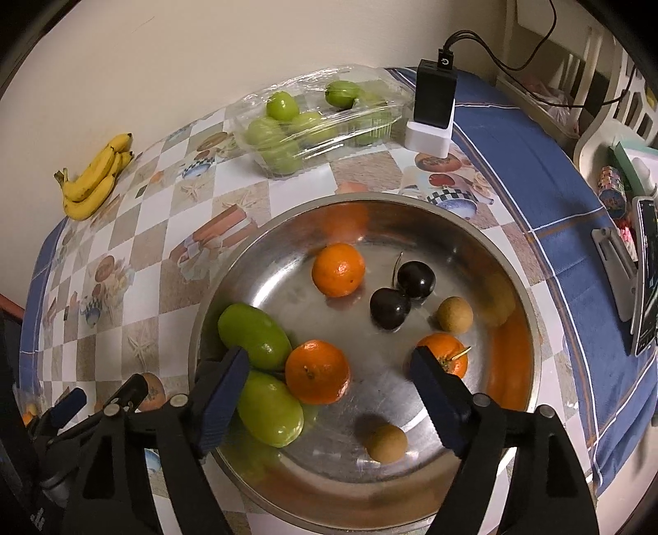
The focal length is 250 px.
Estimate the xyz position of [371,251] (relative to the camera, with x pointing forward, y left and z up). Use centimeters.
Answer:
(19.1, -3.4, 2.4)

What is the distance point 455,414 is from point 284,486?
12.7 cm

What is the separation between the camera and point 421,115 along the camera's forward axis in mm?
198

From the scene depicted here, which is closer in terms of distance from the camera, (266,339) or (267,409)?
(267,409)

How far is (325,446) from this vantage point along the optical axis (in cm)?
14.4

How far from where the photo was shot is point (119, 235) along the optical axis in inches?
10.41

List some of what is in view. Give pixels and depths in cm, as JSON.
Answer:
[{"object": "shared steel bowl", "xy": [531, 329], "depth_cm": 11.9}]

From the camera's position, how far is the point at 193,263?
21.8cm

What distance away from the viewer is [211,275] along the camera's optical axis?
0.688ft

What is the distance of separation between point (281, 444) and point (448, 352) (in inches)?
4.38

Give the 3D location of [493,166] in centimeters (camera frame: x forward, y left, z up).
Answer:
(21.0, -18.1, 12.7)

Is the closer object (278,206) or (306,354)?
(306,354)

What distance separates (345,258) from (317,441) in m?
0.12

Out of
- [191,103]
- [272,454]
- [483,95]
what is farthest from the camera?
[191,103]

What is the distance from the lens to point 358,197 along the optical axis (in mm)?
176

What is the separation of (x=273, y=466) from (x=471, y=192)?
0.917ft

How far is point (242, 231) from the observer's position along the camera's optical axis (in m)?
0.22

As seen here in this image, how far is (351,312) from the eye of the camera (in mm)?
177
